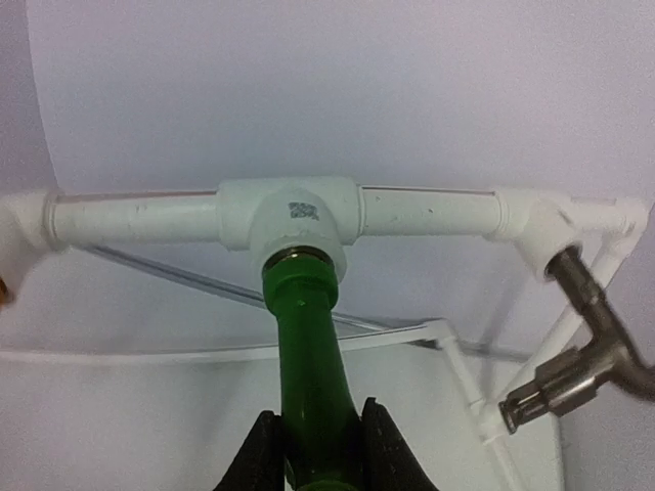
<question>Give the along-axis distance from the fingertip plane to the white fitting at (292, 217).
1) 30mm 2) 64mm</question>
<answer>2) 64mm</answer>
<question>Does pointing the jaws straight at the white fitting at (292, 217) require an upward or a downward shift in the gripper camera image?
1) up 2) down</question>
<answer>1) up</answer>
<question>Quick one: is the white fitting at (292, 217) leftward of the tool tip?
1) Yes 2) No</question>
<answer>1) Yes</answer>
